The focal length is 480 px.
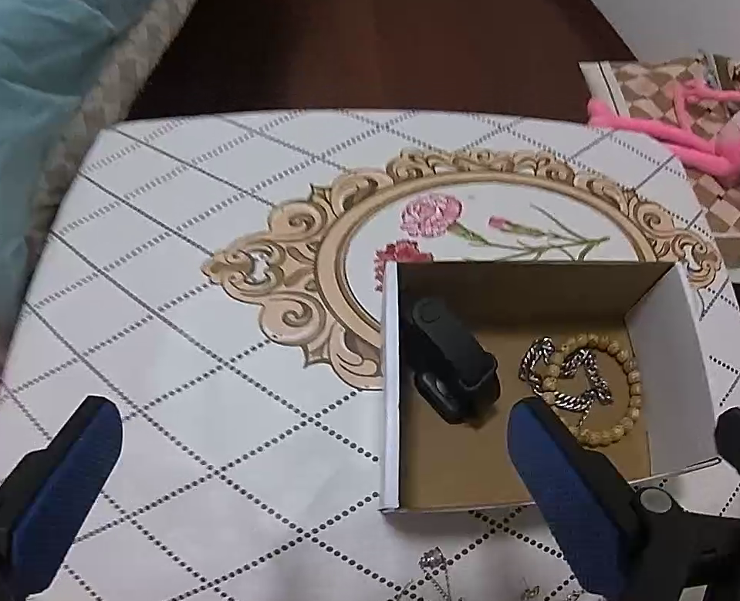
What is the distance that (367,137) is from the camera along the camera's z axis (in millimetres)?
375

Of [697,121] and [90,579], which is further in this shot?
[697,121]

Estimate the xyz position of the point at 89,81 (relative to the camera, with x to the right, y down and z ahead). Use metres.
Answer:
(-0.291, -0.228, 0.394)

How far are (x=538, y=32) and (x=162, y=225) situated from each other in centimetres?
139.4

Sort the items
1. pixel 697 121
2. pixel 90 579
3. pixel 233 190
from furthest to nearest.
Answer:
1. pixel 697 121
2. pixel 233 190
3. pixel 90 579

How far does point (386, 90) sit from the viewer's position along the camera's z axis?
3.538ft

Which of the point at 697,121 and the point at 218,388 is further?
the point at 697,121

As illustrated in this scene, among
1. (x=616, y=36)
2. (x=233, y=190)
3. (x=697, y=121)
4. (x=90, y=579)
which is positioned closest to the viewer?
(x=90, y=579)

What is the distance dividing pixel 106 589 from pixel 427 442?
0.213 m

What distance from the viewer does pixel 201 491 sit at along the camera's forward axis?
0.806 feet

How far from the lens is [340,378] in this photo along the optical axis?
0.282 m

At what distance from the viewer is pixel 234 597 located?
0.218 metres

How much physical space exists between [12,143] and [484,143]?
0.387 meters

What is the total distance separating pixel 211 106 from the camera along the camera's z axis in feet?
3.405

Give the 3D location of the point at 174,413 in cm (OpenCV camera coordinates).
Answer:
(-11.8, 7.1, 26.7)

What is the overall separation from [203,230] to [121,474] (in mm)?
182

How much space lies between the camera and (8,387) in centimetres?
26.1

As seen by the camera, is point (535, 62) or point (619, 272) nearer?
point (619, 272)

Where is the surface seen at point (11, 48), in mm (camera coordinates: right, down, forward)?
(-297, -209, 270)

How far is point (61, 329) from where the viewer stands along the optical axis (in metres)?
0.286

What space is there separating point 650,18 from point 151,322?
1.374 metres

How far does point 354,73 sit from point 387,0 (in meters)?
0.445

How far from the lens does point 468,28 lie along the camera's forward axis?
123.2 centimetres
